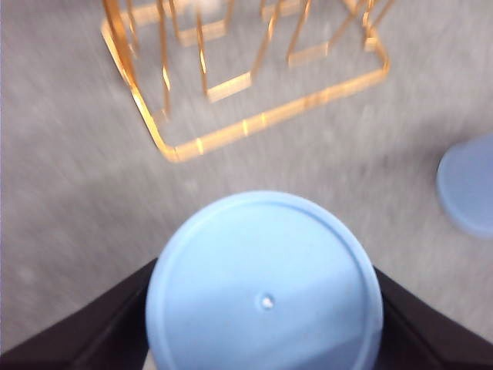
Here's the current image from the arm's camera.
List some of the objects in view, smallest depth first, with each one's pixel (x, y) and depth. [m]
1. blue round object: [252, 280], 0.085 m
2. gold wire rack: [118, 30], 0.227 m

